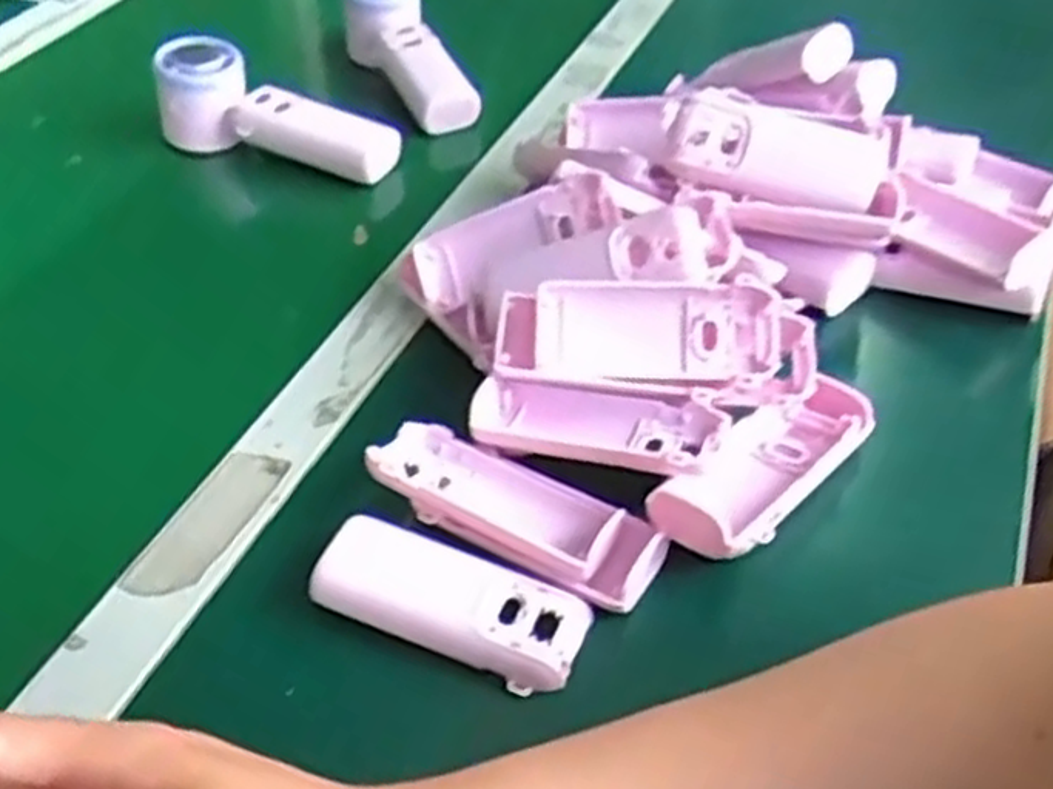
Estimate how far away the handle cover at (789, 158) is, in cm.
54.7
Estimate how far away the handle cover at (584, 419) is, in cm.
46.5
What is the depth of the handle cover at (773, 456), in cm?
45.8
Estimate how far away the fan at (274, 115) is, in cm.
67.7
